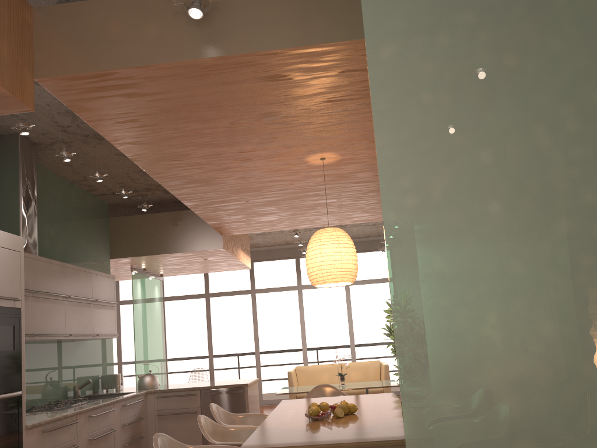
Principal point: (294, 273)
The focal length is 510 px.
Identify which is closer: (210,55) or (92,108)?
(210,55)

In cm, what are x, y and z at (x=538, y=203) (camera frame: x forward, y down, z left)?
(131, -18, -62)

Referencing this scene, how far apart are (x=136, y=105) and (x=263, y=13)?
941 mm

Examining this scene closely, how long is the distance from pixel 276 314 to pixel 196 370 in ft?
6.89

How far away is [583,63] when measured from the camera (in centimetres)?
135

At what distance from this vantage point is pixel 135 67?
8.59ft

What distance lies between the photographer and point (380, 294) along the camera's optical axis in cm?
1096

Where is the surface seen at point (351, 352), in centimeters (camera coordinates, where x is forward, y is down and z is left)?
(1087, 165, -119)

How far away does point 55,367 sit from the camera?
5409mm

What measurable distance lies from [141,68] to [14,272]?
1.97 m

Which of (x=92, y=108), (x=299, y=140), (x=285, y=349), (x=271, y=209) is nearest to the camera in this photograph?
(x=92, y=108)

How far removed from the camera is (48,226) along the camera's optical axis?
217 inches

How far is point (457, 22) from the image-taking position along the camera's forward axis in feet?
4.56

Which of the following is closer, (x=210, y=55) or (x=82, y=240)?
(x=210, y=55)

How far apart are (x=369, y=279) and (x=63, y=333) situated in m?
7.19

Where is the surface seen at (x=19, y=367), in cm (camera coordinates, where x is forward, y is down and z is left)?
(369, 67, 198)

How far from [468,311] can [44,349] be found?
5.00 meters

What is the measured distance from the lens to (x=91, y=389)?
6.15 m

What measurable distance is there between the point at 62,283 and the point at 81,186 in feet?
5.85

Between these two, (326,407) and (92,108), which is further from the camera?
(326,407)

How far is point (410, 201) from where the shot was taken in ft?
4.41

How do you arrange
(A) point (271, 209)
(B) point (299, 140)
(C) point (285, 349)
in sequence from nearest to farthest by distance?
(B) point (299, 140) → (A) point (271, 209) → (C) point (285, 349)

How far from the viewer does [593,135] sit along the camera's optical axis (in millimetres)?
1321
